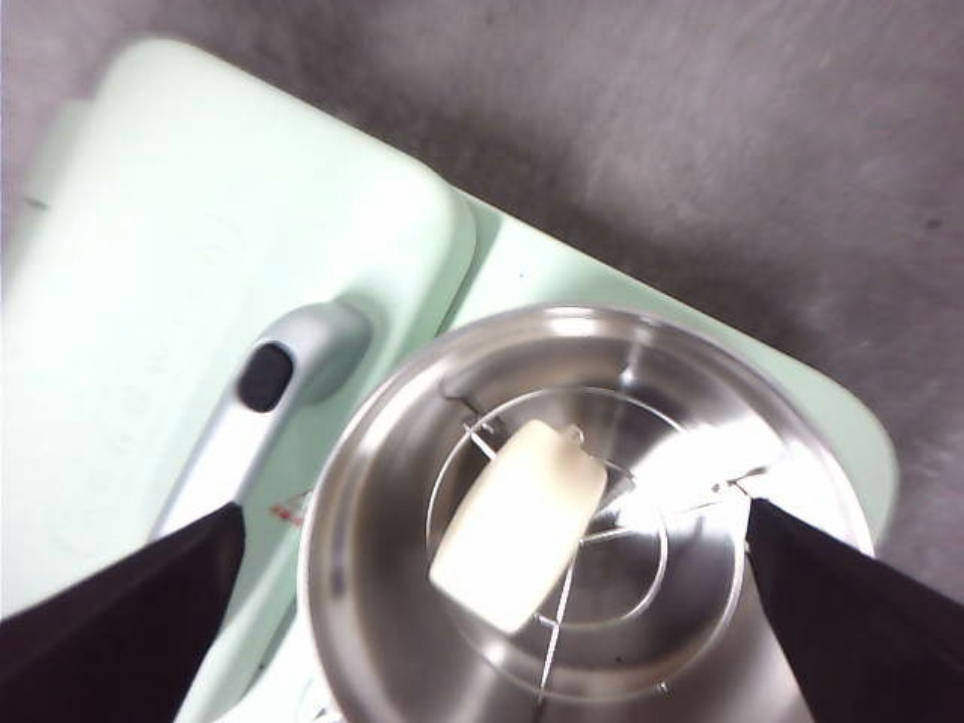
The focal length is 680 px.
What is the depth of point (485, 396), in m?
0.227
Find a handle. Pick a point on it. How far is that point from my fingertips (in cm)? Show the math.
Where the fingertips would meet: at (499, 522), depth ≈ 12.3 cm
Handle: at (306, 354), depth ≈ 21.5 cm
Forward = object depth − fingertip depth = 21.5 − 12.3 = 9.2 cm
Right of the fingertips ≈ -6.0 cm
Down from the fingertips ≈ -3.1 cm
Straight-line distance = √(forward² + right² + down²) = √(9.2² + (-6.0)² + (-3.1)²) = 11.4 cm
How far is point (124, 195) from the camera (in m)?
0.267
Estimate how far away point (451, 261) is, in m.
0.255
